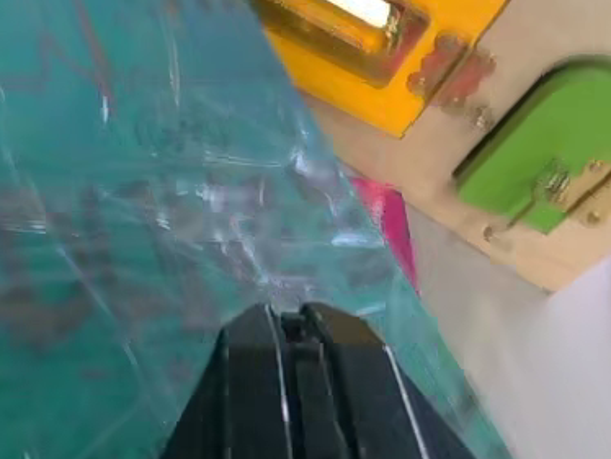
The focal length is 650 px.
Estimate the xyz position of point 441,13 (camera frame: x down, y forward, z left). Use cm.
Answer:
(-6.8, 21.4, -4.2)

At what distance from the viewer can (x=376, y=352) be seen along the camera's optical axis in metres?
0.078

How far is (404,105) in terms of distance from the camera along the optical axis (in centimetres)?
23.7

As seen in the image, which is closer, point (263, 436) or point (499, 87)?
point (263, 436)

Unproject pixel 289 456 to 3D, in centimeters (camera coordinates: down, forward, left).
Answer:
(2.2, 6.2, 0.2)

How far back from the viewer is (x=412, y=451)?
2.55 inches

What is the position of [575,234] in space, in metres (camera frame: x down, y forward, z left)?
(0.002, 0.249, -0.098)

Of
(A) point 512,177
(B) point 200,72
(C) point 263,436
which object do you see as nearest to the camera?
(C) point 263,436

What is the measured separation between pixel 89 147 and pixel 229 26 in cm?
7.5

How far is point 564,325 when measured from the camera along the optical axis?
276mm

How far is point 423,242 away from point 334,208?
0.347ft

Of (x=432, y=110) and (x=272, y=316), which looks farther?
(x=432, y=110)

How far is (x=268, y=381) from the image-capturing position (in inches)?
2.75

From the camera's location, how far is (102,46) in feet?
0.533

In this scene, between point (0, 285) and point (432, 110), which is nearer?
point (0, 285)

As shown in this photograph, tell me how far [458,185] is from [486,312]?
5.2cm

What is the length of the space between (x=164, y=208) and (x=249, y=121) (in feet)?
0.142

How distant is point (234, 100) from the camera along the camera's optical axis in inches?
6.79

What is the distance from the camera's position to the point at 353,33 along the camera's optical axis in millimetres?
221

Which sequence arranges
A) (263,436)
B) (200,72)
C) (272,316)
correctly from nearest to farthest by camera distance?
(263,436), (272,316), (200,72)

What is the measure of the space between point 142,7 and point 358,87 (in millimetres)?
84

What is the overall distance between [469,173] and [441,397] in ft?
0.421

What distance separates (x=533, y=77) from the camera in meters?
0.220
